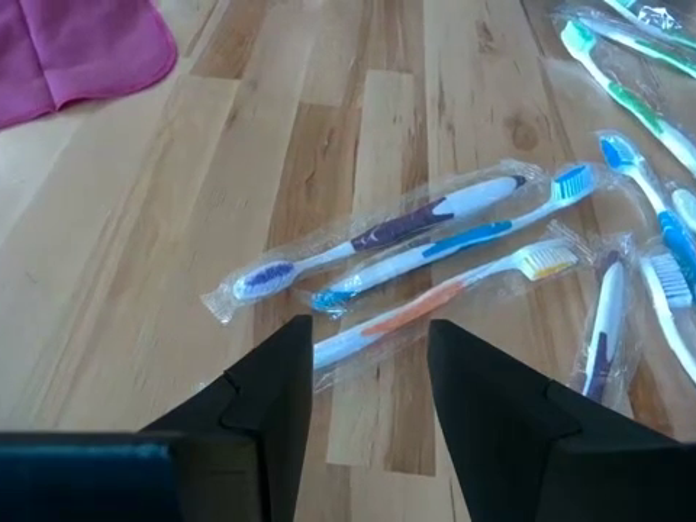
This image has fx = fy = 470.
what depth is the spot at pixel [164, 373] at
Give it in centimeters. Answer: 20.1 cm
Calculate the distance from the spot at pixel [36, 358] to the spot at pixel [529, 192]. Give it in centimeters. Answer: 27.1 cm
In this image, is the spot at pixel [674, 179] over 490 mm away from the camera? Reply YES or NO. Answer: NO
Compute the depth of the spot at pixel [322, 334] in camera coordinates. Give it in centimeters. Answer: 21.5 cm
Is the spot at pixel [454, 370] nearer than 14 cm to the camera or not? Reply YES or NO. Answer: YES
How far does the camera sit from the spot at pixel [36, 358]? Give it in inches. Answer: 7.9 in
